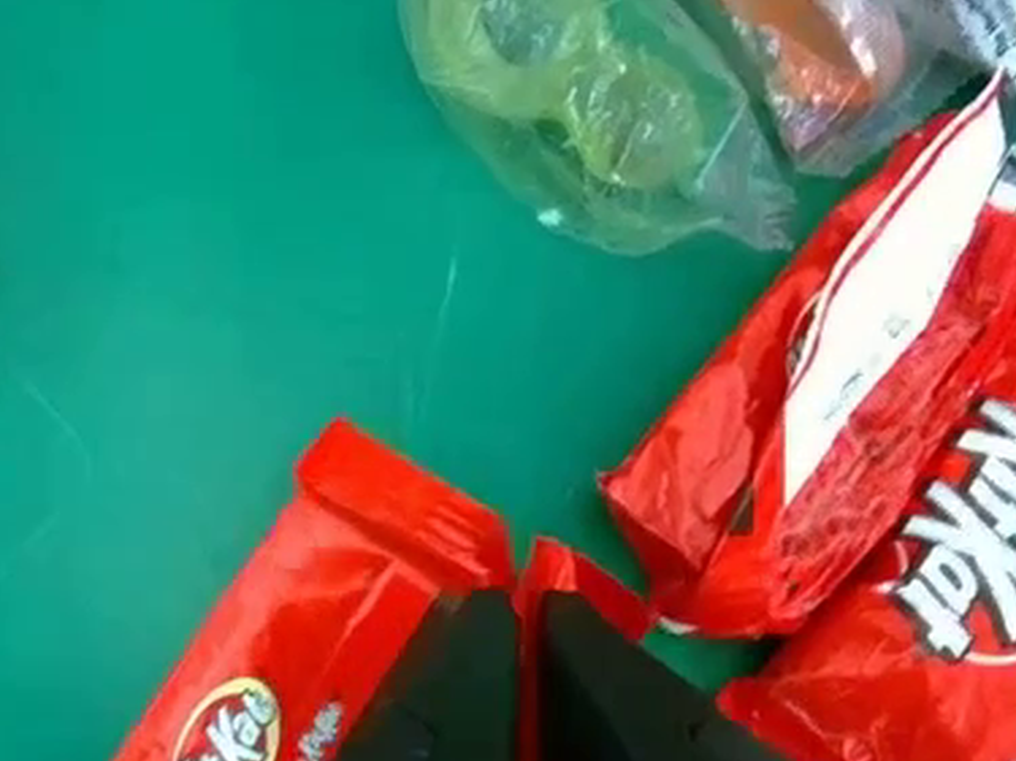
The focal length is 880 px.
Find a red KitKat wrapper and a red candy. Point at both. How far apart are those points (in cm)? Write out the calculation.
Red KitKat wrapper: at (922, 691), depth ≈ 11.1 cm
Red candy: at (759, 494), depth ≈ 11.4 cm
Difference in the image plane ≈ 3.2 cm
Depth difference = 11.4 - 11.1 = 0.3 cm
Total distance = √(difference in the image plane² + depth difference²) = √(3.2² + 0.3²) = 3.2 cm
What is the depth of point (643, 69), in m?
0.129
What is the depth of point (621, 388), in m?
0.132
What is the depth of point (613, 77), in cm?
12.8
